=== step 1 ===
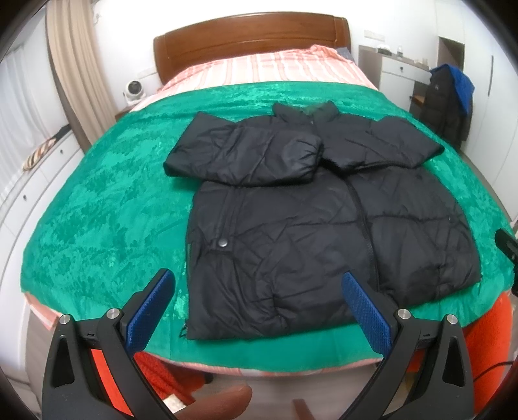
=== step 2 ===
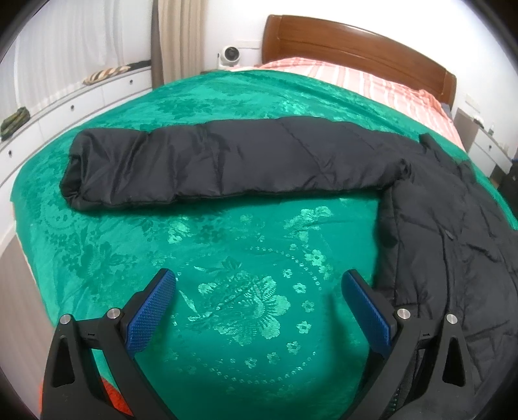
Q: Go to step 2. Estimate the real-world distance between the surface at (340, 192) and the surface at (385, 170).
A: 69 millimetres
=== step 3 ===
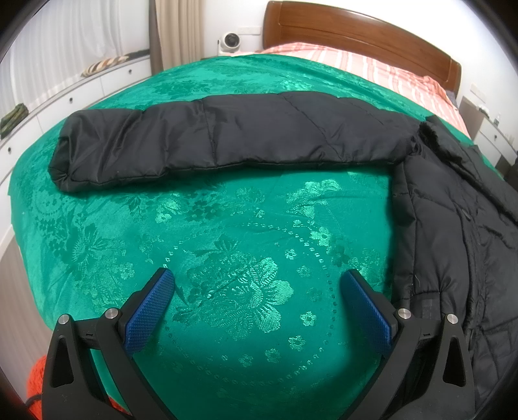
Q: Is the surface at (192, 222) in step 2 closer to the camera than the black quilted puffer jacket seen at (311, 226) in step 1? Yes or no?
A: yes
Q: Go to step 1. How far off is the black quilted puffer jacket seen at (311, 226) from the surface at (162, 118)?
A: 764 millimetres
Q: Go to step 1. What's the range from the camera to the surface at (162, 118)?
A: 696 millimetres
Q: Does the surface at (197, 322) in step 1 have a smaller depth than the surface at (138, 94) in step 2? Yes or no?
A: yes
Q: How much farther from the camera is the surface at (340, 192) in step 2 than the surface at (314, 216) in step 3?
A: 54 millimetres
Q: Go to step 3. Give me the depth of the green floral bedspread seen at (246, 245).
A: 123 millimetres
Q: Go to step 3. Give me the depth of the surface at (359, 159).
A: 162 millimetres
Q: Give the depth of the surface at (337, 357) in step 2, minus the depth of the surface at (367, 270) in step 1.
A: -115 millimetres
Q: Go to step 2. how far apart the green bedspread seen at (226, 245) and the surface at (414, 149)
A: 409 millimetres
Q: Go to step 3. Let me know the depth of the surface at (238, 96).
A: 225 millimetres
